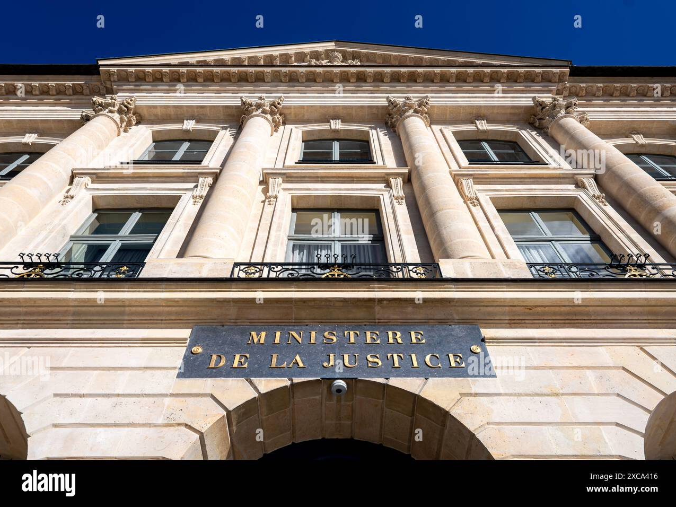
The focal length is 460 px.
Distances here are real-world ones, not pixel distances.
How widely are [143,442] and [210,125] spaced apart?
1306 centimetres

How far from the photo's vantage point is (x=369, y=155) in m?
15.2

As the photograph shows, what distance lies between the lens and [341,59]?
19.6 meters

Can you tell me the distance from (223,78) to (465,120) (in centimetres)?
936

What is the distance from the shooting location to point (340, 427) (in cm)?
661

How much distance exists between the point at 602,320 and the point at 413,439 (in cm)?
361

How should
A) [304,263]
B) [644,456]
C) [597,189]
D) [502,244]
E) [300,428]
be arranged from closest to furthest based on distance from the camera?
[644,456], [300,428], [304,263], [502,244], [597,189]

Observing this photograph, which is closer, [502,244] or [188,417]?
[188,417]

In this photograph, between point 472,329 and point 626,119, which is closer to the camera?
point 472,329

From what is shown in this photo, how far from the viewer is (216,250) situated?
8916 millimetres

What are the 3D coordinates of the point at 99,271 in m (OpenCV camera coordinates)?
(-4.46, 0.34, 8.57)

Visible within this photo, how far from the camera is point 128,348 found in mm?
6865

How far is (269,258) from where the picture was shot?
9.52 metres

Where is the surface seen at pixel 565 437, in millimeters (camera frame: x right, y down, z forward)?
(2776, 2237, 5543)

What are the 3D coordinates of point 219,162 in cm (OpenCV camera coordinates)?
(-355, -272, 1366)

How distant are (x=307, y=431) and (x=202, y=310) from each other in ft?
8.20

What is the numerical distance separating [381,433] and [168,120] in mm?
14290

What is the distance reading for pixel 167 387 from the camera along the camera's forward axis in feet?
20.4

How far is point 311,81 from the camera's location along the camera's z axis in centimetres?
1794

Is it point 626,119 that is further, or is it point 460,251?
point 626,119

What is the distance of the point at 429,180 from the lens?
11420 mm

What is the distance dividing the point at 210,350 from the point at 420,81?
14609mm

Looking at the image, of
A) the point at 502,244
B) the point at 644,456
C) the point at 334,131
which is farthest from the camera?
the point at 334,131
